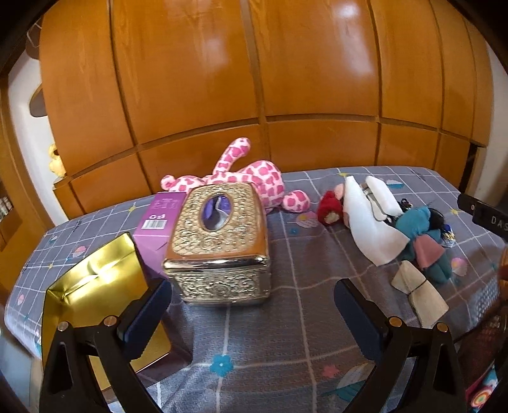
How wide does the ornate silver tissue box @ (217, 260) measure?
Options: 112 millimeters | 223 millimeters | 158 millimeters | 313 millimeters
112 millimeters
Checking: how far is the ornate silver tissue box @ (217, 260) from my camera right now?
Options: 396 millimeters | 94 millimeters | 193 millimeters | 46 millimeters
193 millimeters
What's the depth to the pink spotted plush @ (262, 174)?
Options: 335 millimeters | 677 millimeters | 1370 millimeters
335 millimeters
